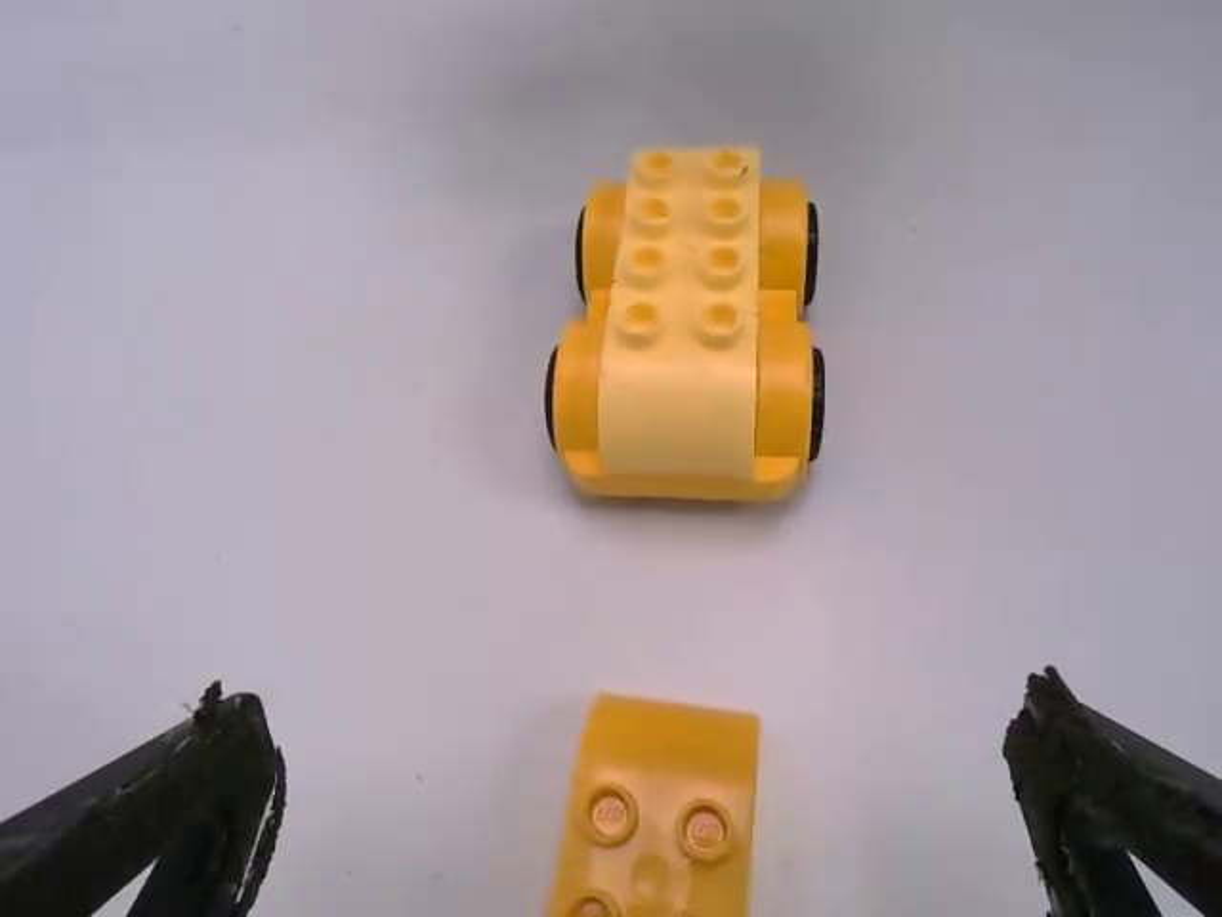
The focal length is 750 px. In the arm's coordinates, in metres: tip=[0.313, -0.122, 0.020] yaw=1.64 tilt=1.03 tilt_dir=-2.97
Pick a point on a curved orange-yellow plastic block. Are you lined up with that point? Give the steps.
Curved orange-yellow plastic block: at (659, 816)
Where the gripper would land if it went straight down: (666, 786)
Gap right in the image ≈ -0.001 m
Gap up in the image ≈ -0.004 m
Image right, in the arm's axes = (cos(yaw), sin(yaw)) = (cos(1.64), sin(1.64)) = (-0.069, 0.998)
Image up, in the arm's axes = (-sin(yaw), cos(yaw)) = (-0.998, -0.069)
Move = gap right × image right + gap up × image up = -0.001 × (-0.069, 0.998) + (-0.004) × (-0.998, -0.069) = (0.004, -0.001) m
New position = tip + move = (0.313, -0.122) + (0.004, -0.001) = (0.317, -0.123) m
Distance to move = √(0.004² + (-0.001)²) = 0.004 m
Lined up (within 0.02 m)? 0.004 < 0.02, so yes
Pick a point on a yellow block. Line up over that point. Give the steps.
Yellow block: at (676, 371)
Where the gripper would land if it went straight down: (666, 786)
Gap right in the image ≈ 0.006 m
Gap up in the image ≈ 0.075 m
Image right, in the arm's axes = (cos(yaw), sin(yaw)) = (cos(1.64), sin(1.64)) = (-0.069, 0.998)
Image up, in the arm's axes = (-sin(yaw), cos(yaw)) = (-0.998, -0.069)
Move = gap right × image right + gap up × image up = 0.006 × (-0.069, 0.998) + 0.075 × (-0.998, -0.069) = (-0.075, 0.001) m
New position = tip + move = (0.313, -0.122) + (-0.075, 0.001) = (0.238, -0.121) m
Distance to move = √((-0.075)² + 0.001²) = 0.075 m
Lined up before moving (within 0.02 m)? 0.075 ≥ 0.02, so no
